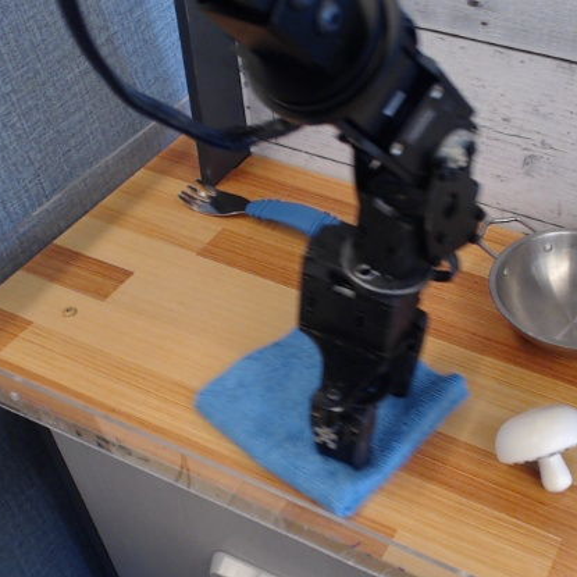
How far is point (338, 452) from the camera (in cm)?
41.4
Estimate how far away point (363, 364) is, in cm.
38.0
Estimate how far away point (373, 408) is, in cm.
38.4
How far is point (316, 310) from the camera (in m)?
0.383
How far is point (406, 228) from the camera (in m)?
0.335
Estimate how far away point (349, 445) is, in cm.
40.7
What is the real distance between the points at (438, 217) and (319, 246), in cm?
6.4
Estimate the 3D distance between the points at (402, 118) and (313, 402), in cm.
15.0
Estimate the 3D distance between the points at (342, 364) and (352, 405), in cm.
1.9
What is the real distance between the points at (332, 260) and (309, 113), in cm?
12.3
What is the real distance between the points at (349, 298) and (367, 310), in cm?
1.0
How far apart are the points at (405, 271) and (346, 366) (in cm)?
5.5
